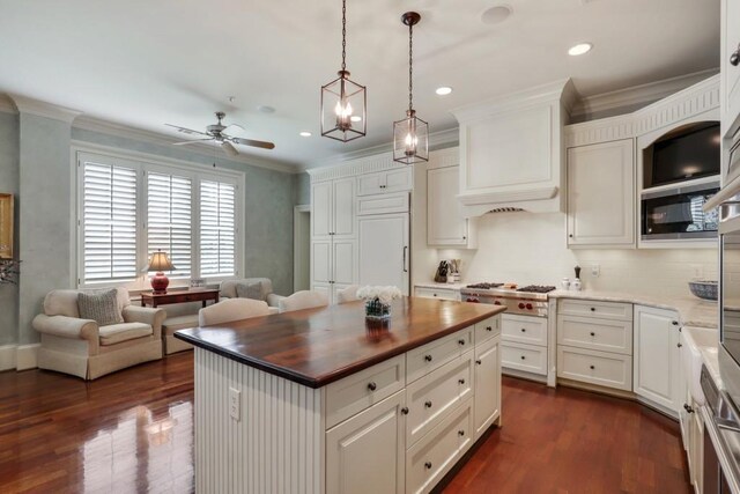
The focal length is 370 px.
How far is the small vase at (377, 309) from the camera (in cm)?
234.4
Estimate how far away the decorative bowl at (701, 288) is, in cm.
287.3
